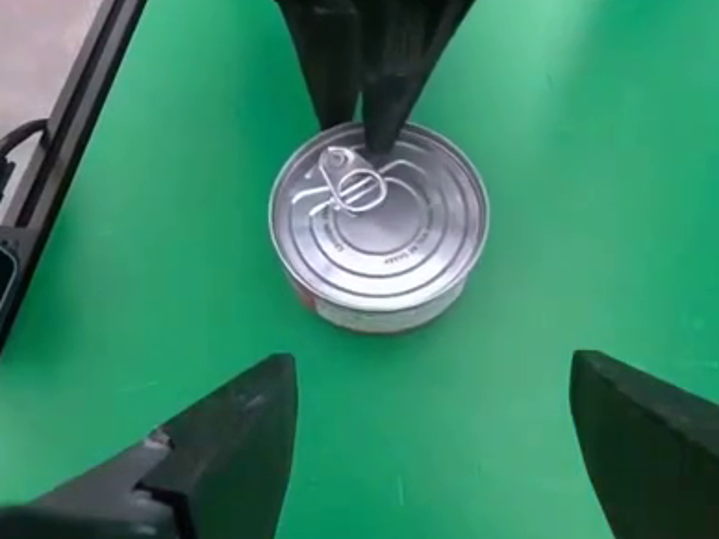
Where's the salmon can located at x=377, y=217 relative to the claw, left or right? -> Left.
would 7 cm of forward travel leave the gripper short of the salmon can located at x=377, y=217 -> Yes.
